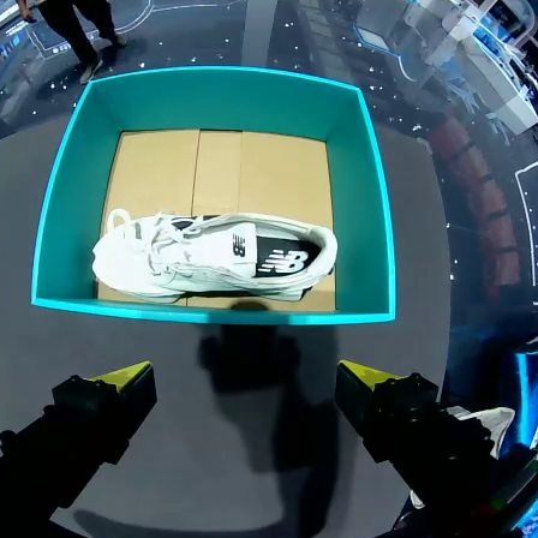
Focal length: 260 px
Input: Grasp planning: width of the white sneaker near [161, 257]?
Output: 0.075 meters
